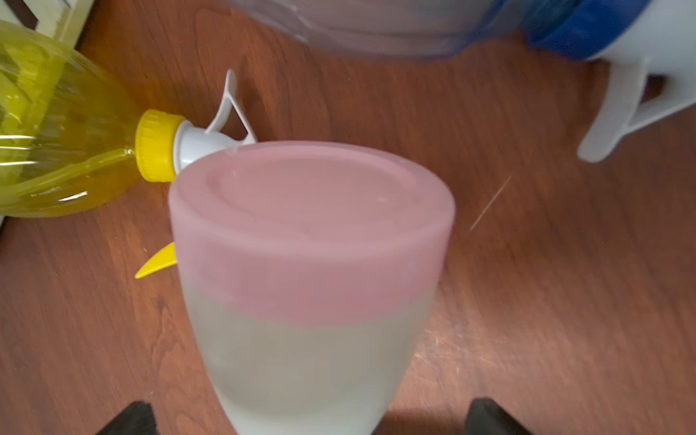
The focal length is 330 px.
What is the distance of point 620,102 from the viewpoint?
0.122 m

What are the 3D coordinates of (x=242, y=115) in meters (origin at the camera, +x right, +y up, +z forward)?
(-0.055, 0.048, 0.165)

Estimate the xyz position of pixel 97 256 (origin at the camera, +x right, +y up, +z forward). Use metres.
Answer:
(-0.182, -0.026, 0.220)

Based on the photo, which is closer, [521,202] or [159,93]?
[521,202]

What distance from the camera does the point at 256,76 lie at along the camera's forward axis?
0.169 metres

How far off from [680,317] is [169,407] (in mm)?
279

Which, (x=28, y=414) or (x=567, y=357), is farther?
(x=28, y=414)

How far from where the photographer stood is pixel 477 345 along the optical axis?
0.519 ft

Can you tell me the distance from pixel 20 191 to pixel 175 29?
11.0cm

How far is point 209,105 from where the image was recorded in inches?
7.05

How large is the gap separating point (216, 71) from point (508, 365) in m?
0.198

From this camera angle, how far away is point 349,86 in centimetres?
15.8

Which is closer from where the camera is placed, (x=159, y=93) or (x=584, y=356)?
(x=584, y=356)

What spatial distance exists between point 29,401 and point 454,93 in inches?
16.42

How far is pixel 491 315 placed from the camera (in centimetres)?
15.5

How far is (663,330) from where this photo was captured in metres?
0.138

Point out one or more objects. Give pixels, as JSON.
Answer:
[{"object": "cream-white bottle", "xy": [307, 350]}]

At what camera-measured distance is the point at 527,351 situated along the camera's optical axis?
15.2 centimetres
